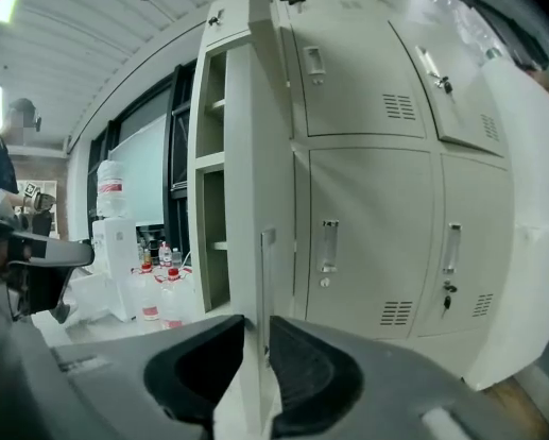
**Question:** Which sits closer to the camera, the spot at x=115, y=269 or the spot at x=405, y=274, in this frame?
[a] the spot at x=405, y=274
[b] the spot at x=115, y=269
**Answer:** [a]

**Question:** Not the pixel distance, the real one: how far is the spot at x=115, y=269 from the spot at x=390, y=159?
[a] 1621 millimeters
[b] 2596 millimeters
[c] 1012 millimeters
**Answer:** [a]

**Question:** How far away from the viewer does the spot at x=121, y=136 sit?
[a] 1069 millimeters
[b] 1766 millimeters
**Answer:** [b]

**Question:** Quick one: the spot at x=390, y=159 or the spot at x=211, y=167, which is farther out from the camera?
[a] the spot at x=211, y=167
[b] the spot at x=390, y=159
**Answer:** [a]

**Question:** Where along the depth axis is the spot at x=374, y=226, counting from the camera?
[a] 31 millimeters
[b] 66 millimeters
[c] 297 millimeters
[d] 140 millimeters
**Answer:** [c]

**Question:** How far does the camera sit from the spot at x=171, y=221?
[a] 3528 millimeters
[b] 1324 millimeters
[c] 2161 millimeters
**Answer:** [b]

